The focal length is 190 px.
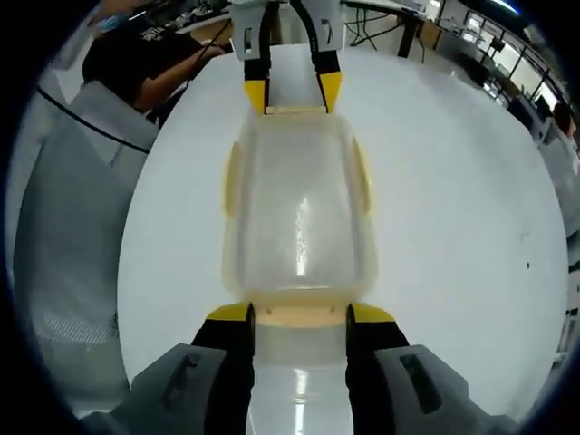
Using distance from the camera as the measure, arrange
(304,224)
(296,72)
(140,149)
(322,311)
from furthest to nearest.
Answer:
(296,72)
(140,149)
(304,224)
(322,311)

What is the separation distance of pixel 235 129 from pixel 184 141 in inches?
2.92

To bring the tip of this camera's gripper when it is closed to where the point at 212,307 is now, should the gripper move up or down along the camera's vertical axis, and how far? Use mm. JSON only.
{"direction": "down", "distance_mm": 20}

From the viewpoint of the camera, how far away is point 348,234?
0.503 feet

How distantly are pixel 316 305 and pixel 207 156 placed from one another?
7.42 inches

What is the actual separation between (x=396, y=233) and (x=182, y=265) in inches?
7.85

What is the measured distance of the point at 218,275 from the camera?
151mm

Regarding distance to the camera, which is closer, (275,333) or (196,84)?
(275,333)

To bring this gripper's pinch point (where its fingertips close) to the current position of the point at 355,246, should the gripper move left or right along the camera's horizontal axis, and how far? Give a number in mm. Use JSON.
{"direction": "right", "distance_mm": 37}

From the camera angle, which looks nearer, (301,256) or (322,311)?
(322,311)

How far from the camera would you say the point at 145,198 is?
0.599ft

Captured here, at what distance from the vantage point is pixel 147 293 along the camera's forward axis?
0.145m

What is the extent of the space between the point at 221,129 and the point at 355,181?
0.172 meters

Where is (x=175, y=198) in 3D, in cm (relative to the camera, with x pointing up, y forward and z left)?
(2.4, 17.8, 13.3)

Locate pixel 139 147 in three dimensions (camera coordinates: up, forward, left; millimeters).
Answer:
(111, 201, 239)

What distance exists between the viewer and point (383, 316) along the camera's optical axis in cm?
8.4

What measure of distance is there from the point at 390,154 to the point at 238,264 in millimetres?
188

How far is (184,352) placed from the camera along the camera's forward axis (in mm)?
51

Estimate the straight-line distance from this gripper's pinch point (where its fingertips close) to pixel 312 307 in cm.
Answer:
1.1

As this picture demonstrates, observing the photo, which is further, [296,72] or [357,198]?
[296,72]

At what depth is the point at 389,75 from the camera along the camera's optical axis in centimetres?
24.6

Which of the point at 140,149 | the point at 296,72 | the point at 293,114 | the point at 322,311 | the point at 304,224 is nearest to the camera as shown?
the point at 322,311

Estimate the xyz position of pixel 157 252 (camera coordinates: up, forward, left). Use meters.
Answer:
(-0.034, 0.160, 0.146)

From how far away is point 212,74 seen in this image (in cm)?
27.0

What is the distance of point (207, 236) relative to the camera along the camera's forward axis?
163 mm

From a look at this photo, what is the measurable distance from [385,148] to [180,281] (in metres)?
0.251

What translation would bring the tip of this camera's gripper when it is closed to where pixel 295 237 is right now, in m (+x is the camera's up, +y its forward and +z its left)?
(0.042, 0.022, 0.012)
